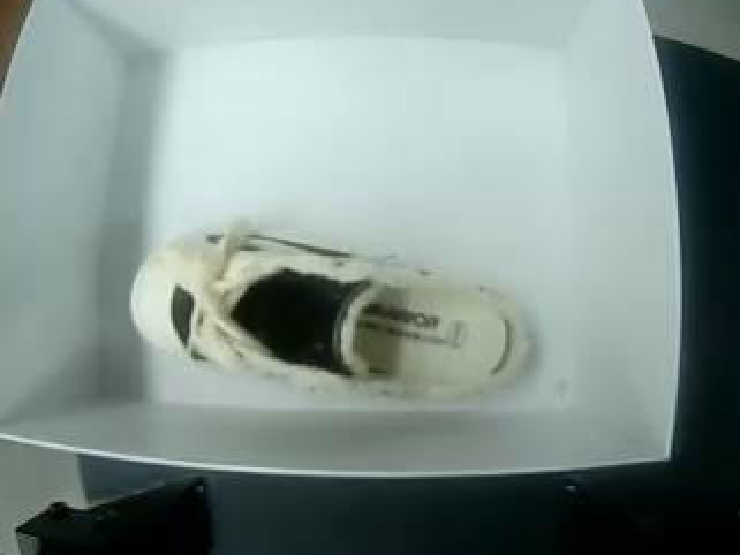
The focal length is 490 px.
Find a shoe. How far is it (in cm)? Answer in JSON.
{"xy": [238, 300], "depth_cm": 27.9}
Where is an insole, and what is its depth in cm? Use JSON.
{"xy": [423, 335], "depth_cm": 31.7}
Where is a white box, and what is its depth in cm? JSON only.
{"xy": [427, 93], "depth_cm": 34.4}
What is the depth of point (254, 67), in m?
0.345
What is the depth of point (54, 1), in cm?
22.2
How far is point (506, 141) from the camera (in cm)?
34.3
